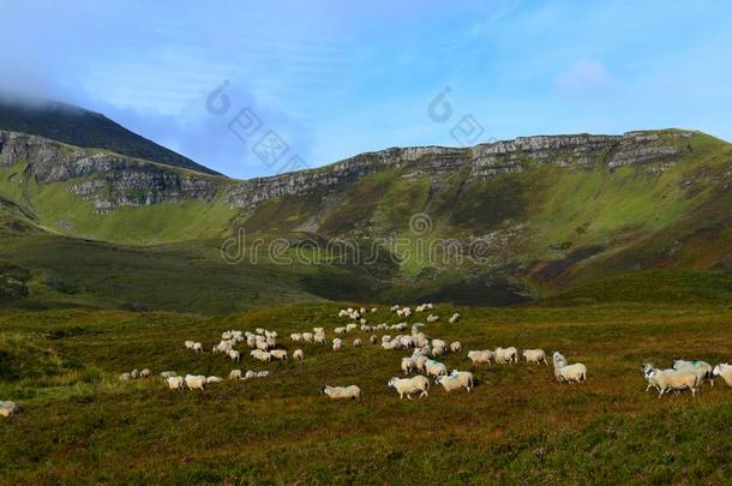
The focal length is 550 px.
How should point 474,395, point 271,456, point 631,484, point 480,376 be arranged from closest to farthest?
point 631,484 → point 271,456 → point 474,395 → point 480,376

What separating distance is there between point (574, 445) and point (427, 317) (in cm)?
4535

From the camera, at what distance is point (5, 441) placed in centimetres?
2144

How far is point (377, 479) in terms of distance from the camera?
1517cm

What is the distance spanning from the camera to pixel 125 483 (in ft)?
53.7

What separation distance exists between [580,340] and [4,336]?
42.8 meters

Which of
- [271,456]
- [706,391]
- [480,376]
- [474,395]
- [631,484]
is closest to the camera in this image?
[631,484]

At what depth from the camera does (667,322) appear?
160ft

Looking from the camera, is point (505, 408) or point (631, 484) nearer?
point (631, 484)

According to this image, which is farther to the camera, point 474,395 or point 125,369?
point 125,369

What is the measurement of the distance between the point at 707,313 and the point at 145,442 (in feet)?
174

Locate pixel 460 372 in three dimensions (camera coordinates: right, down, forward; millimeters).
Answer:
(4640, 6384, 27250)

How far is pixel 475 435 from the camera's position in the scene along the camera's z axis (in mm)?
18078

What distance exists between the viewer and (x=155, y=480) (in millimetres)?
16328

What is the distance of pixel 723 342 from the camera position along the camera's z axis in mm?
37094

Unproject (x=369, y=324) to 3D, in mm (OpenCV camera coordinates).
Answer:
(337, 9178, 62219)

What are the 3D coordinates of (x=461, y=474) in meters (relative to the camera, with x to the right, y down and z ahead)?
(2.56, 6.21, 14.83)

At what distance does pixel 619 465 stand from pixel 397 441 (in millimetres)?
6915

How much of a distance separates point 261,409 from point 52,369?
18.8m

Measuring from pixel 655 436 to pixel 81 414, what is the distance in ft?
75.8

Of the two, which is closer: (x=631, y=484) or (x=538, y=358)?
(x=631, y=484)

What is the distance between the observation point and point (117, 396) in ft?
97.6

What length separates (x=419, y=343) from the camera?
42750 millimetres
